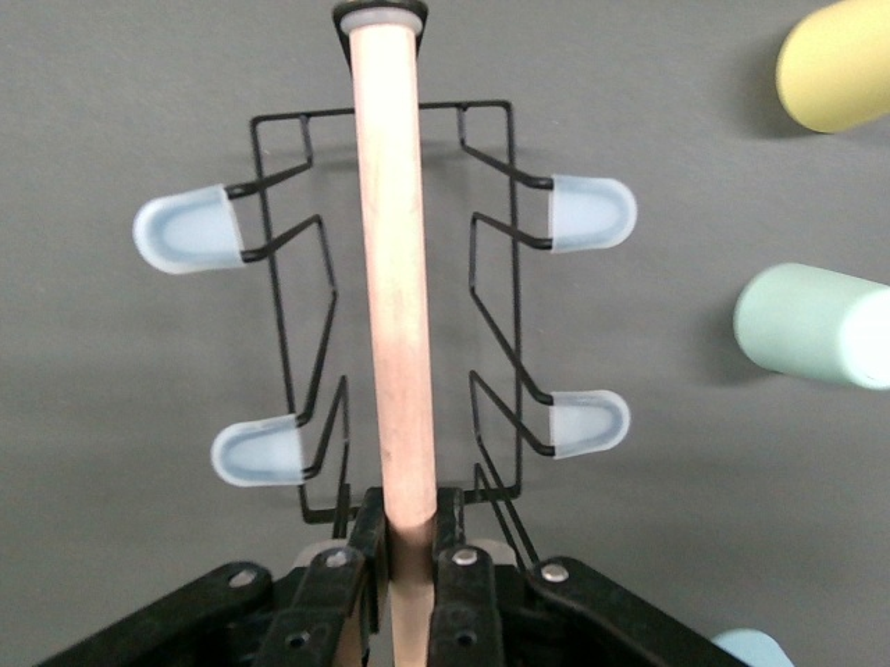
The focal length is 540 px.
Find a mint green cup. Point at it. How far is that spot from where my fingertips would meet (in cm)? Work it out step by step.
Where the fingertips would meet: at (415, 543), depth: about 16.4 cm
Mint green cup: at (814, 323), depth: about 29.4 cm
Ahead = object depth - fingertip depth = 29.4 - 16.4 = 13.0 cm
Right of the fingertips: about 21.1 cm
Down from the fingertips: about -7.1 cm
Total distance = sqrt(ahead^2 + right^2 + down^2) = sqrt(13.0^2 + 21.1^2 + (-7.1)^2) = 25.8 cm
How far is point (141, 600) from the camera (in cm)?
37.5
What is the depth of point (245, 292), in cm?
34.2
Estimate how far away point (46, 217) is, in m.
0.324
